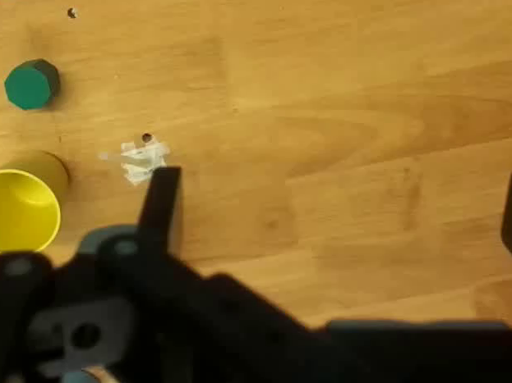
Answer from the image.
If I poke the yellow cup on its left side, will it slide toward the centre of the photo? yes
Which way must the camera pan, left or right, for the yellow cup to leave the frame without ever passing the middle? right
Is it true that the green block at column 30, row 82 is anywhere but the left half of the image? no
